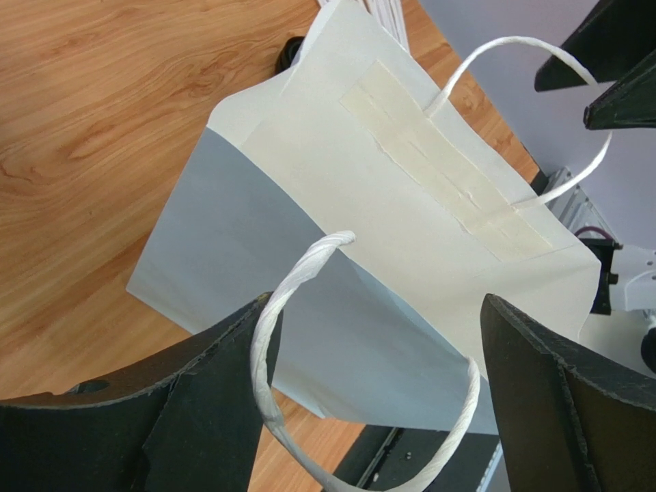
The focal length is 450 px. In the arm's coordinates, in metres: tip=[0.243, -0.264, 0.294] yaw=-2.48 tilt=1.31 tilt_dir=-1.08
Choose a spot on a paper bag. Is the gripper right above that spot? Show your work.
Paper bag: at (378, 313)
Going straight down, the gripper lands at: (202, 377)
Offset right in the picture ≈ 0.022 m
Offset up in the picture ≈ 0.008 m
Picture right, in the arm's axes = (cos(yaw), sin(yaw)) = (cos(-2.48), sin(-2.48)) = (-0.789, -0.614)
Picture up, in the arm's axes = (-sin(yaw), cos(yaw)) = (0.614, -0.789)
Move = offset right * picture right + offset up * picture up = 0.022 * (-0.789, -0.614) + 0.008 * (0.614, -0.789) = (-0.012, -0.020) m
Goal = tip + move = (0.243, -0.264) + (-0.012, -0.020) = (0.231, -0.284) m
Distance to move = sqrt((-0.012)^2 + (-0.020)^2) = 0.023 m
Lined up (within 0.02 m)? 0.023 >= 0.02, so no
